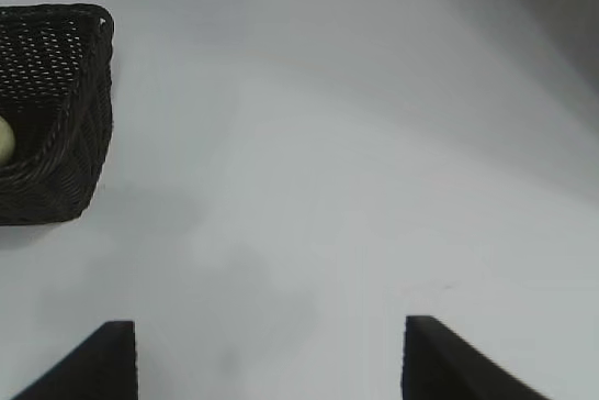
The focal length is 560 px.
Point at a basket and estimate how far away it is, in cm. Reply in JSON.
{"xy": [31, 63], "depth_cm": 50.6}
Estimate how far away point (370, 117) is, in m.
0.516
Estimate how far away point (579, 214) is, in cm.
42.3
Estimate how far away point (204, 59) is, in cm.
59.8
